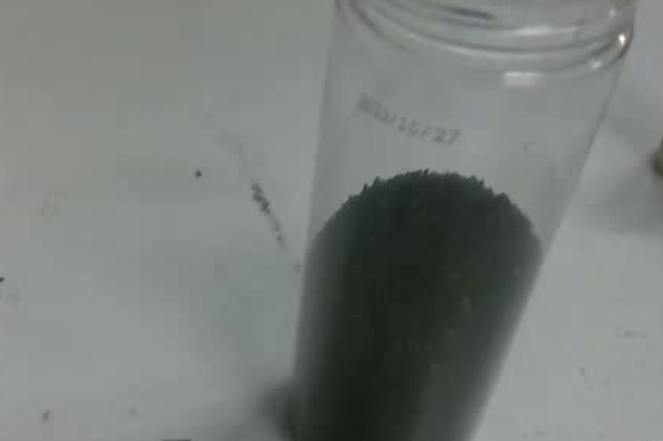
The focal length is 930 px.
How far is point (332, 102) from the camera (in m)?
0.22
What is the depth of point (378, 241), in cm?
22.6
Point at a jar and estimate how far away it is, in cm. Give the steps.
Pixel: (446, 227)
Endpoints: (314, 163), (558, 225)
Apparent size = sqrt((558 - 314)^2 + (225 - 163)^2) = 252 px
Real size ≈ 6.2 cm
Distance from the camera = focal length * real size / apparent size = 930 * 6.2 / 252 = 22.9 cm
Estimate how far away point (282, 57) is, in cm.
47.4
